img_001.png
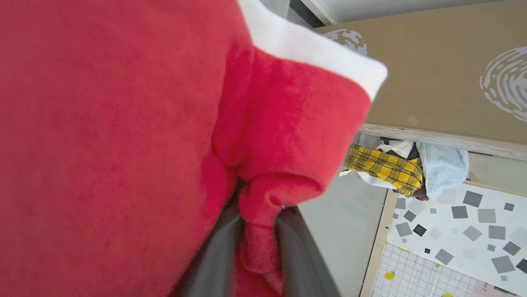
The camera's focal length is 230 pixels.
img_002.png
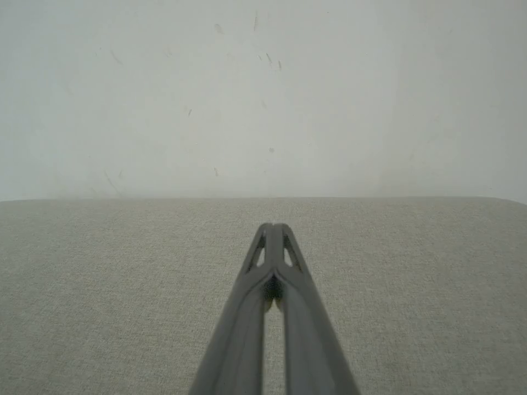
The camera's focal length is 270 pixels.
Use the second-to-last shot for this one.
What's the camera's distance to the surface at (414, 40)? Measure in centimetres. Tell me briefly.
Close to 42.3 centimeters.
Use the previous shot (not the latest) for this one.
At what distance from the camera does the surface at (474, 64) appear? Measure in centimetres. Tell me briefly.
Roughly 35.6 centimeters.
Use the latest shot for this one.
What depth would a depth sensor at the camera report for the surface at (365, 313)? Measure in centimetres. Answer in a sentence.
Its depth is about 22.9 centimeters.
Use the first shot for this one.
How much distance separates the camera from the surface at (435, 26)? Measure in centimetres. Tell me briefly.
Roughly 40.0 centimeters from the viewpoint.
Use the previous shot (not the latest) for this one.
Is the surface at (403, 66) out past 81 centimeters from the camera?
no
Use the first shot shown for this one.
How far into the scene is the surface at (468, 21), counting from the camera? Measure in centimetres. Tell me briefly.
Somewhere near 36.4 centimeters.
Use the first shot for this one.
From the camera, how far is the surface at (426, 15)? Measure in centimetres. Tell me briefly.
41.4 centimeters, roughly.
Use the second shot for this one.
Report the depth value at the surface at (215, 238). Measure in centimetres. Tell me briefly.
34.0 centimeters.
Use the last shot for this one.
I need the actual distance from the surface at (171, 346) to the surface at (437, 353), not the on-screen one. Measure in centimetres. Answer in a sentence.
My estimate is 20.7 centimeters.
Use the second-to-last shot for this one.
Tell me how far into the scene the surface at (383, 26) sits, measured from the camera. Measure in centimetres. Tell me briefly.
46.6 centimeters.
